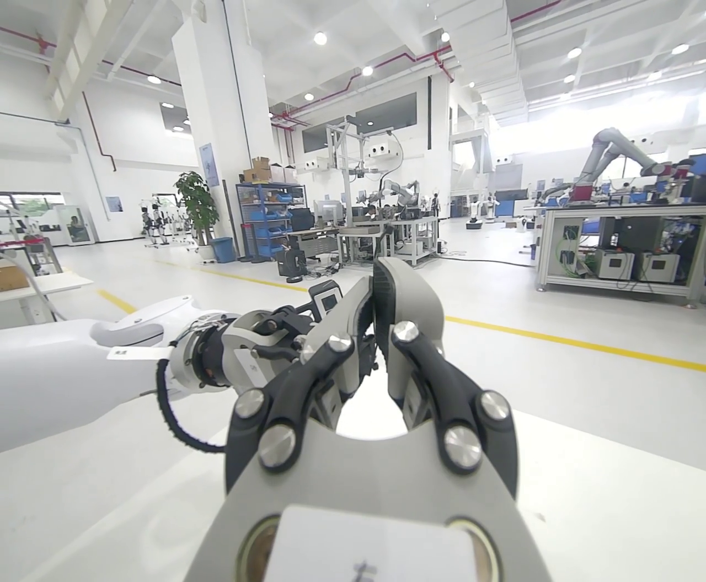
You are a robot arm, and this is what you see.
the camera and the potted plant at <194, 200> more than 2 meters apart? yes
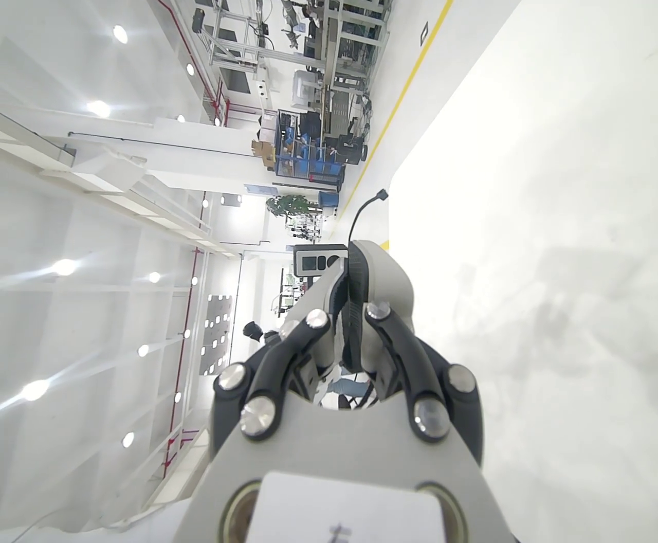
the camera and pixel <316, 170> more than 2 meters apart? yes
